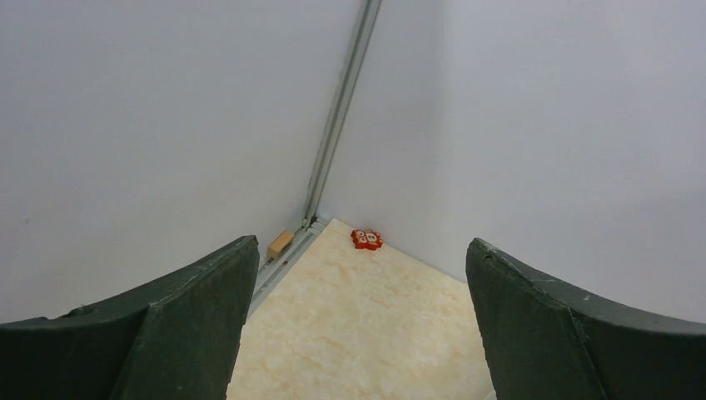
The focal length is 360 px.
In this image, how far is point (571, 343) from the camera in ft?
0.24

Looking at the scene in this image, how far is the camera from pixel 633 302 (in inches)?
28.66

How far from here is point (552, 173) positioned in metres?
0.69

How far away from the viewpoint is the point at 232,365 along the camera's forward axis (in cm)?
12.3

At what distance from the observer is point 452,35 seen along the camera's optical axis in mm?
643

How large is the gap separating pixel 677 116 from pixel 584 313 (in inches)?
27.96

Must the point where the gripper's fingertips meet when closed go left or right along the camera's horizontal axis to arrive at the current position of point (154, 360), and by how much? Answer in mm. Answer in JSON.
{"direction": "left", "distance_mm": 43}

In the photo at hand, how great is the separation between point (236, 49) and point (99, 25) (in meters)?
0.16

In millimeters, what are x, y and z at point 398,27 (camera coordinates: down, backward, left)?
(-322, -670, -74)

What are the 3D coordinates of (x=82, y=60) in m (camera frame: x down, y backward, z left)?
(-0.101, -0.257, 0.200)

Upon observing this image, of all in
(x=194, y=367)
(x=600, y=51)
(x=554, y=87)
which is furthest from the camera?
(x=554, y=87)

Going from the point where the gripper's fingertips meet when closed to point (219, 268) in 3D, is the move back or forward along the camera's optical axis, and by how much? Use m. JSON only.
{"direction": "back", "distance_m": 0.040}

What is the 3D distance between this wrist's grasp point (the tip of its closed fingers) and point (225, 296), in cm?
5.6

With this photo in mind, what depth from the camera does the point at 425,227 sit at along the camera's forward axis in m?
0.84

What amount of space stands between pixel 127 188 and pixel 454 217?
2.087 ft

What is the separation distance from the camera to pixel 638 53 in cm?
56.0

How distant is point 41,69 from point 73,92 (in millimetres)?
26

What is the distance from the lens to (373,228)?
2.955 ft

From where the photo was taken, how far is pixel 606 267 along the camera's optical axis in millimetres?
733

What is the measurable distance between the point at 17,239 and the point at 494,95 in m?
0.68

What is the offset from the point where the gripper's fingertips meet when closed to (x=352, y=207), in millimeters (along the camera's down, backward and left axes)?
(0, -746, 16)

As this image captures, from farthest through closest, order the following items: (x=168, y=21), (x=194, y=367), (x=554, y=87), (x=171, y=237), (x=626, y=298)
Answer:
(x=626, y=298)
(x=554, y=87)
(x=171, y=237)
(x=168, y=21)
(x=194, y=367)

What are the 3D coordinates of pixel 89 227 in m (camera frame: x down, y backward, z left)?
(0.025, -0.330, 0.250)

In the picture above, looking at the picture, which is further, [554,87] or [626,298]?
[626,298]

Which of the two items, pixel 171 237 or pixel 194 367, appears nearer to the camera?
pixel 194 367

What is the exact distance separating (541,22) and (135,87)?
599 mm

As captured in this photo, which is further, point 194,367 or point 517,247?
point 517,247
